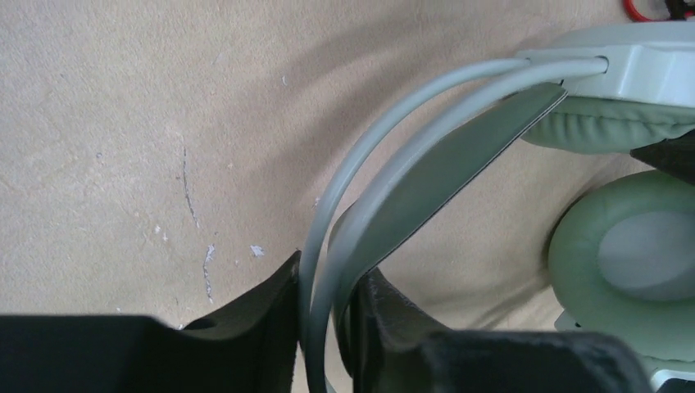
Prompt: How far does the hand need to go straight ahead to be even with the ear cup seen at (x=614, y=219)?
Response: 1.7 inches

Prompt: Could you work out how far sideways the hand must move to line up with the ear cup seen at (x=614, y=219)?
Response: 6.1 inches right

